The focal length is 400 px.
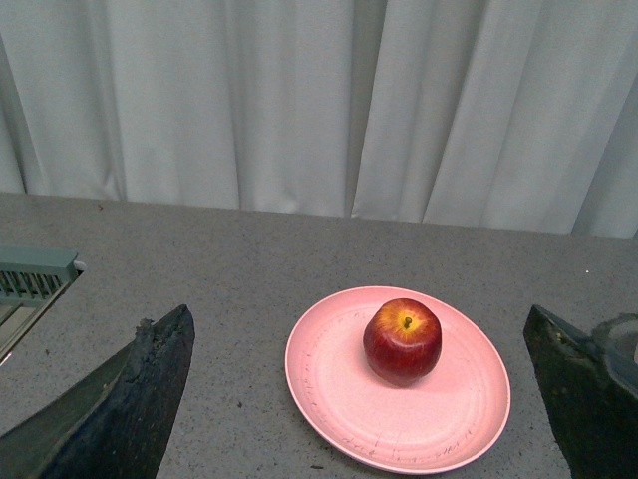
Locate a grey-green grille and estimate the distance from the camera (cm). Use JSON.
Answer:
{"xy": [30, 275], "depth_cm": 57.9}

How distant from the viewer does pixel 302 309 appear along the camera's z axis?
51.1 cm

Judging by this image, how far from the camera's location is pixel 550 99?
580 millimetres

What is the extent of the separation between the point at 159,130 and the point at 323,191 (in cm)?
28.9

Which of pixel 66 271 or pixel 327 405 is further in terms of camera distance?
pixel 66 271

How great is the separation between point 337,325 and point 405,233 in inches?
10.62

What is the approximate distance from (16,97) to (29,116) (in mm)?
39

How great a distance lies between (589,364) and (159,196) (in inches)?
29.26

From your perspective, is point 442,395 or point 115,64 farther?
point 115,64

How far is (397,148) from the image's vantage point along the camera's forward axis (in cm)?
63.1

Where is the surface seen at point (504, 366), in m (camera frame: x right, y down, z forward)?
(0.212, 0.137, 0.449)

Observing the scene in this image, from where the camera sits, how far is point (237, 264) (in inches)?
23.07

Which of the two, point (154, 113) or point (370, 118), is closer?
point (370, 118)

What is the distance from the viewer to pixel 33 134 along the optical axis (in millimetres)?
660

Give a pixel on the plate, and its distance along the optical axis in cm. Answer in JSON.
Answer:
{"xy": [339, 399], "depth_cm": 39.5}

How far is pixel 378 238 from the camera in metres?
0.665

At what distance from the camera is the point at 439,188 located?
2.182 ft

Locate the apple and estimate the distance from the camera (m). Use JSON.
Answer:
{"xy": [401, 341], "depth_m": 0.378}

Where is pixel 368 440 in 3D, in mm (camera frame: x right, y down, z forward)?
(46, 178, 362)

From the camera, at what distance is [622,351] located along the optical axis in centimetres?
47.7
